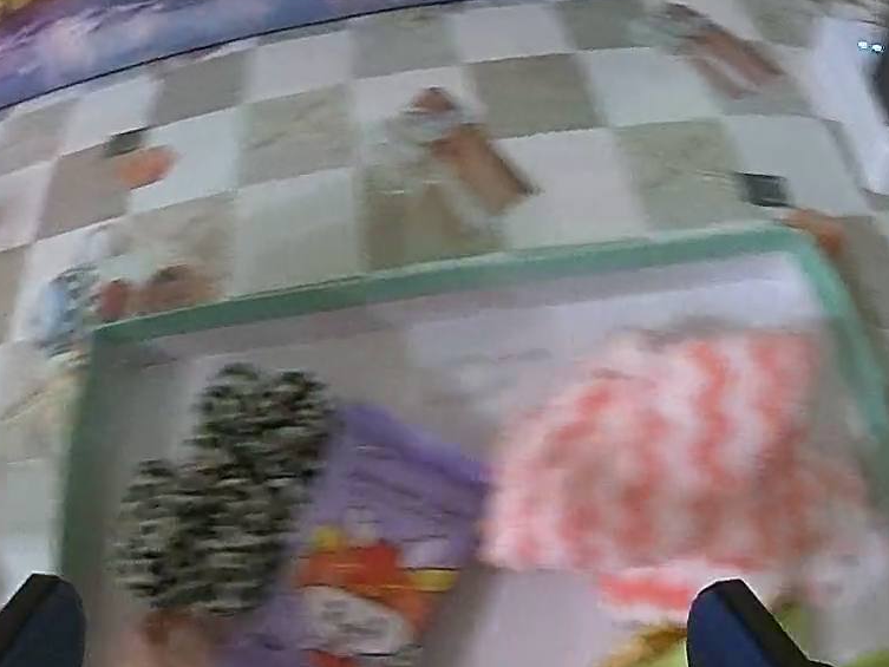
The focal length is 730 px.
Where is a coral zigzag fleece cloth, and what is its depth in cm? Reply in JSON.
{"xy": [662, 470], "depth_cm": 17.5}
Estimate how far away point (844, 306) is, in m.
0.233
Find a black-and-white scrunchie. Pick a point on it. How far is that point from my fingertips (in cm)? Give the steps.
Where the fingertips would meet: pixel (385, 567), depth ≈ 12.9 cm
Black-and-white scrunchie: pixel (226, 494), depth ≈ 23.9 cm
Ahead = object depth - fingertip depth = 23.9 - 12.9 = 11.0 cm
Right of the fingertips ≈ -5.3 cm
Down from the fingertips ≈ 0.6 cm
Total distance = √(ahead² + right² + down²) = √(11.0² + (-5.3)² + 0.6²) = 12.2 cm
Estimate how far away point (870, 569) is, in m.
0.210
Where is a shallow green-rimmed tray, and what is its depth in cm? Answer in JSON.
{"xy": [438, 281], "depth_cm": 27.7}
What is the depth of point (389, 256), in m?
0.318
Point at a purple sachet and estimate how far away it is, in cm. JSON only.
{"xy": [367, 612], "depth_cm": 21.1}
